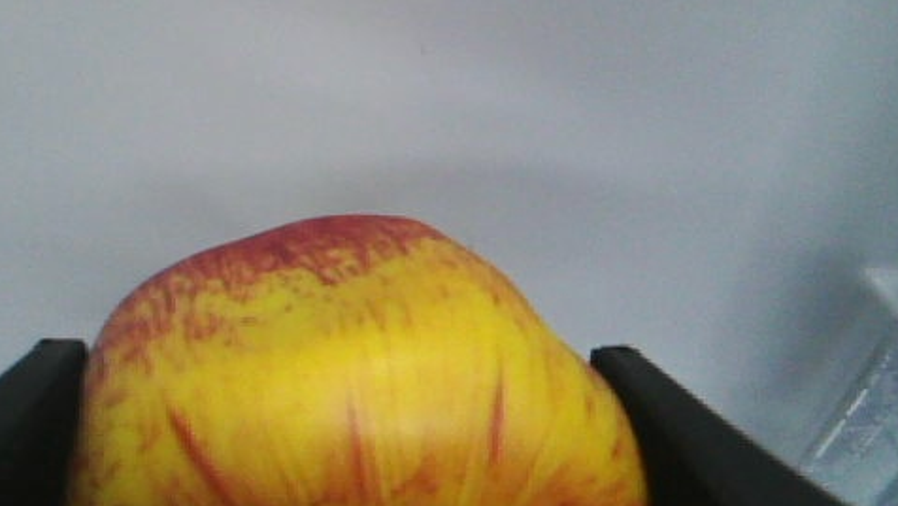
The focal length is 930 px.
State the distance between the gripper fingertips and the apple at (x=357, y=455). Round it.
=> 4 cm
